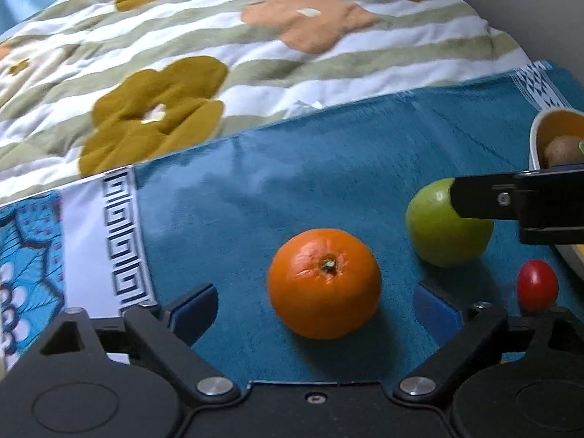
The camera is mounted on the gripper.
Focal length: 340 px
**From the viewpoint of the camera, is the orange @ (325, 289) to the right or left of the bowl @ (539, 130)?**
left

**Estimate the width of the orange @ (325, 289): is it below 0.9 in?**
No.

**To reach the small red tomato @ (538, 285), which vertical direction in the picture must the blue towel @ (277, 185) travel?**
down

**If the gripper picked up the orange @ (325, 289), would it bring it closer to the camera or farther from the camera to place it at the bowl @ (539, 130)?**
farther

**To bring the green apple to the small red tomato @ (538, 285), should the robot move it toward the left or the right side of the image?**
right

